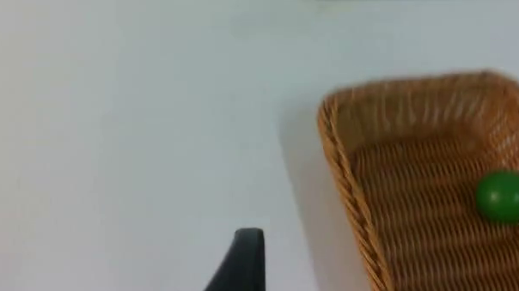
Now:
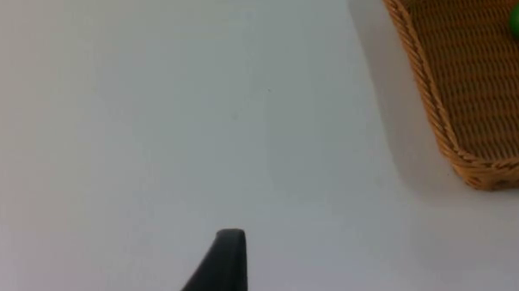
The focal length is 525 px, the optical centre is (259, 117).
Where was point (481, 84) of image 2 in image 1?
[447, 290]
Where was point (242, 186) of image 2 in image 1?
out of view
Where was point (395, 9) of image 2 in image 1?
[348, 194]
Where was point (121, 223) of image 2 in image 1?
out of view
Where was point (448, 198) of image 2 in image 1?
out of view
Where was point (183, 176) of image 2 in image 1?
out of view
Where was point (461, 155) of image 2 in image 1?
out of view
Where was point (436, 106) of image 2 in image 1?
out of view
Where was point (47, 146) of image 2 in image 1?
out of view
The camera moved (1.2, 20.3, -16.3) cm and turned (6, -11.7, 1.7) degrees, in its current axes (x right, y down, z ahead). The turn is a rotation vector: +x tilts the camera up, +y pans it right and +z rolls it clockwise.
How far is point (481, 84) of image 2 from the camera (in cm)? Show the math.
Same point in image 1: (447, 290)
Lens distortion: small
Corrected for the turn = (447, 290) rotated by (-6, 11.7, -1.7) degrees = (599, 368)
Parallax in y = 368 - 84 = 284 px
Pixels from centre = 368 - 117 = 251 px
Depth = (focal length × move down - pixels from centre × move ahead) / parallax = (525 × 20.3 - 251 × (-16.3)) / 284 = (10657.5 - (-4091.3)) / 284 = 14748.8 / 284 = 51.9 cm
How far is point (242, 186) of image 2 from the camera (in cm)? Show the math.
Same point in image 1: out of view, so can't triangulate
Estimated depth ≈ 47.1 cm
